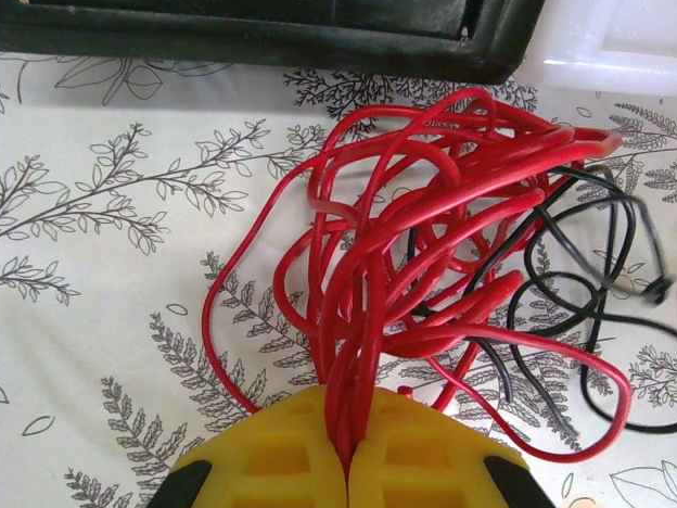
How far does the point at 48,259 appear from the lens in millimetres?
102

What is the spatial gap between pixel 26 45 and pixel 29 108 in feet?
0.082

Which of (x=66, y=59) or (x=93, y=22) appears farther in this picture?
(x=66, y=59)

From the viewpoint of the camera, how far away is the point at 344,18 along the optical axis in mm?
92

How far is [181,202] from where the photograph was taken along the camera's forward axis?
110mm

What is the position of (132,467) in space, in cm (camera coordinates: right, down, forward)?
(-4.8, 4.9, 9.7)

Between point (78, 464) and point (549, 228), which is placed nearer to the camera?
point (78, 464)

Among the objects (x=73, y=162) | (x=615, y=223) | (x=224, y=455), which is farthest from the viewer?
(x=615, y=223)

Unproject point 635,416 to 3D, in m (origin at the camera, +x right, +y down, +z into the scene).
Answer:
(0.086, 0.047, 0.121)

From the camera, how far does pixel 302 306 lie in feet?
0.362

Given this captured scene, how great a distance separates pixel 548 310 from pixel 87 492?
0.127 m

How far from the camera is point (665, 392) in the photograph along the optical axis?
125 mm

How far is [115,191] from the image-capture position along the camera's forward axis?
0.354ft

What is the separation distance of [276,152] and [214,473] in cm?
8.3

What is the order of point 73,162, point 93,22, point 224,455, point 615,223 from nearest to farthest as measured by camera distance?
point 224,455, point 93,22, point 73,162, point 615,223

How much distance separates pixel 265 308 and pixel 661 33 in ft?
0.391

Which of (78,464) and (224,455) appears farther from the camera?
(78,464)

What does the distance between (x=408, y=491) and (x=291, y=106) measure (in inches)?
3.96

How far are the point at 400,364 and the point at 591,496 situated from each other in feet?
0.213

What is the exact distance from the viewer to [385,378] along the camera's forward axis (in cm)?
11.1

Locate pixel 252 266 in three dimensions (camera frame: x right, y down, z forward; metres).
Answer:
(-0.023, 0.003, 0.110)

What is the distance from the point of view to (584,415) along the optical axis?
11.9 cm

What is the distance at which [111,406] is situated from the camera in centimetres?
9.8
